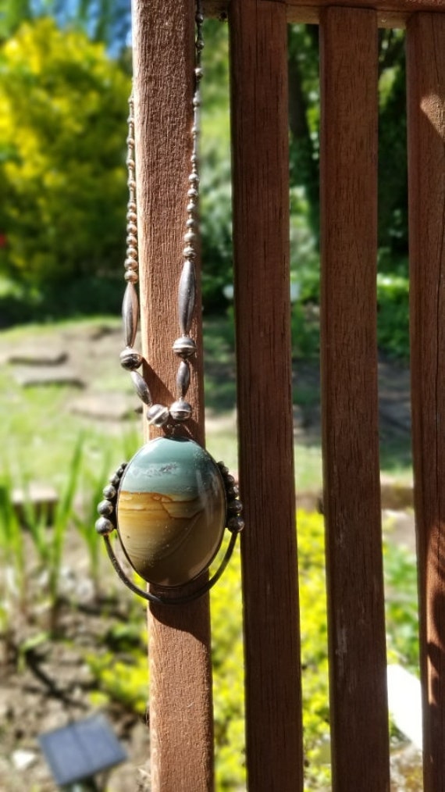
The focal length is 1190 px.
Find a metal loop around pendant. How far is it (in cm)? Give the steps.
Location: (170, 599)
Edges: (121, 579), (221, 575)
Apparent size = √((221 − 121)² + (579 − 575)²) = 100 px
True size ≈ 3.7 cm
Distance from the camera = focal length × true size / apparent size = 1190 × 3.7 / 100 = 44.0 cm
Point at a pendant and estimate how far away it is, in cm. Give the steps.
Location: (170, 515)
Edges: (159, 601), (179, 437)
Apparent size = √((179 − 159)² + (601 − 437)²) = 165 px
True size ≈ 6.0 cm
Distance from the camera = focal length × true size / apparent size = 1190 × 6.0 / 165 = 43.3 cm
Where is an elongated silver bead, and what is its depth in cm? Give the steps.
Location: (186, 296)
Edges: (184, 335), (188, 261)
Apparent size = √((188 − 184)² + (335 − 261)²) = 74 px
True size ≈ 2.8 cm
Distance from the camera = focal length × true size / apparent size = 1190 × 2.8 / 74 = 45.0 cm
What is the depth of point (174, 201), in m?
0.447
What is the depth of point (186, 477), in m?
0.433
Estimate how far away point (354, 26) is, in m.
0.461
